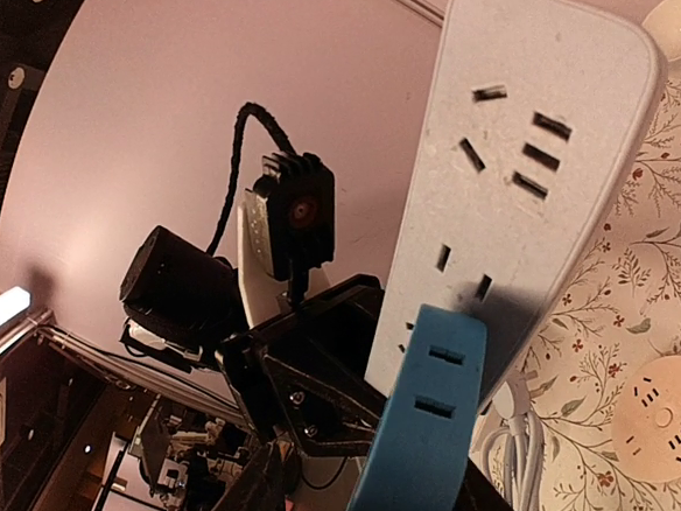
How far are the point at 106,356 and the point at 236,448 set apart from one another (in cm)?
67.8

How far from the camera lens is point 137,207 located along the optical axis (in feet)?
2.462

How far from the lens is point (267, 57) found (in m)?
0.727

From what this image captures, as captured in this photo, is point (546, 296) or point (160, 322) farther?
point (160, 322)

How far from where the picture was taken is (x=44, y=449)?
3452mm

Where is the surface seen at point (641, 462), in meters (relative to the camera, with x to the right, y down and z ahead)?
(0.227, 0.157, 0.211)

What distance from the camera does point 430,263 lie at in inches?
3.83

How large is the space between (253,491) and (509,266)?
0.071 metres

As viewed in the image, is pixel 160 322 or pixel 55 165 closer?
pixel 160 322

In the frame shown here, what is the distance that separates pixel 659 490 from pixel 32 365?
17.319ft

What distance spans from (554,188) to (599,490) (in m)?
0.343

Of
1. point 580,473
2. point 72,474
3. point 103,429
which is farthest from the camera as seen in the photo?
point 103,429

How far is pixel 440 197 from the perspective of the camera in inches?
3.44

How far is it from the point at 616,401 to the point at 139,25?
3.226 ft

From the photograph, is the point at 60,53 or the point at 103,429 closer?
the point at 60,53

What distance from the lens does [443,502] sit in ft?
0.200

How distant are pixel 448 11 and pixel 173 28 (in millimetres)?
824

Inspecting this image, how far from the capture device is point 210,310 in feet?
0.790

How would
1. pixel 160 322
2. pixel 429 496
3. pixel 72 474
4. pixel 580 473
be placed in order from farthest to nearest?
1. pixel 72 474
2. pixel 580 473
3. pixel 160 322
4. pixel 429 496

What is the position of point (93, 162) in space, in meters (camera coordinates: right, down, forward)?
(-0.517, -0.194, 0.710)

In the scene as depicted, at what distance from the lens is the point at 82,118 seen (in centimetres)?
68.4

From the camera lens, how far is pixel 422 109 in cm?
80.0

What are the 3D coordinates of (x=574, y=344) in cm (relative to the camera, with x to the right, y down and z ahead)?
(24.8, 9.5, 36.6)
